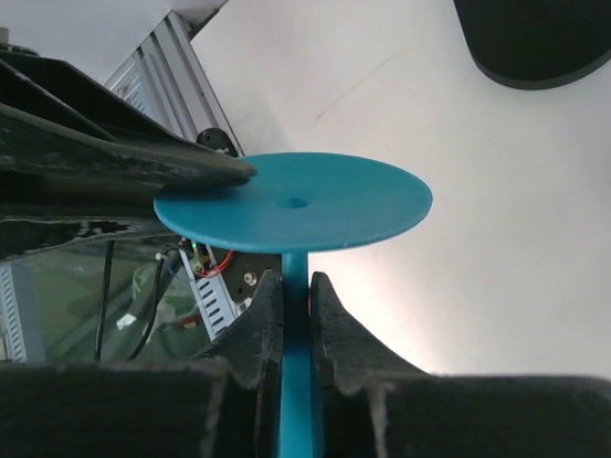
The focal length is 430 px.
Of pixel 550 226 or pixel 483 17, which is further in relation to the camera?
pixel 483 17

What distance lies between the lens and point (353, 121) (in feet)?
1.384

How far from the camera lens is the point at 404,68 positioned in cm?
40.3

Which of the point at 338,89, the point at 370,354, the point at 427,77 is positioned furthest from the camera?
the point at 338,89

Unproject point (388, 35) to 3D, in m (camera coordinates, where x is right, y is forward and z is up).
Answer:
(0.080, 0.417, 0.187)

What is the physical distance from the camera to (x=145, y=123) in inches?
5.34

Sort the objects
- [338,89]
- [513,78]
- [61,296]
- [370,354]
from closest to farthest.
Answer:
[370,354] < [513,78] < [338,89] < [61,296]

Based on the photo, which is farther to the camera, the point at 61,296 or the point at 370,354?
the point at 61,296

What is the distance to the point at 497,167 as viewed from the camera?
1.145ft

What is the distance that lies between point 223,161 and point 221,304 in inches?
14.13

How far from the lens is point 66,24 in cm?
55.4

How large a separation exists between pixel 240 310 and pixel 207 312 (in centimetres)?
4.6

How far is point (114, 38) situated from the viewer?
594 mm

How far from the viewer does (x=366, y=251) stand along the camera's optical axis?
1.292ft

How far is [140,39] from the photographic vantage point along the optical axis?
611 millimetres

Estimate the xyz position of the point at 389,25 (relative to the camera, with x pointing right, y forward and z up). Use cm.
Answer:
(8.2, 41.8, 19.8)

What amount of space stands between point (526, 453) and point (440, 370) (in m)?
0.344

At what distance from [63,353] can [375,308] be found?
51.8 centimetres

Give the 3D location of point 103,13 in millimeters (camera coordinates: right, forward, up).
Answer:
(-264, 559, 281)

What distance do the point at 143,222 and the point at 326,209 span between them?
0.165 feet

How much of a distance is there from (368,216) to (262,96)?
0.403 m

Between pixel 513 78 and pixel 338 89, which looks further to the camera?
pixel 338 89

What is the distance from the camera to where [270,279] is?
13.2cm
